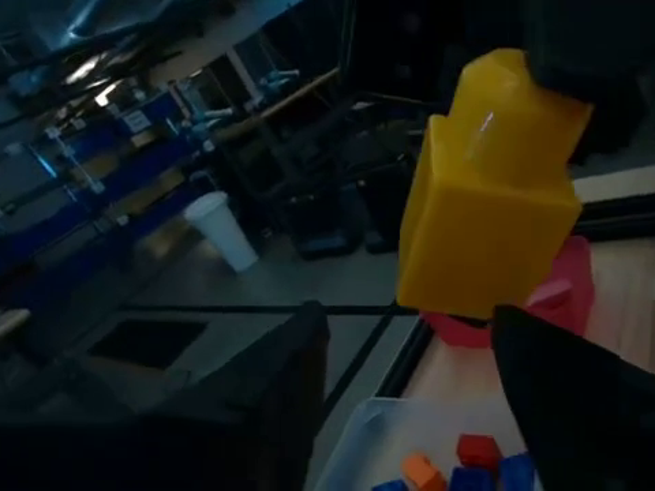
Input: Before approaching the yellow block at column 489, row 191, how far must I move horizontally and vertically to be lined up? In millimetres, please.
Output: Translate 11 mm to the right and 37 mm up.
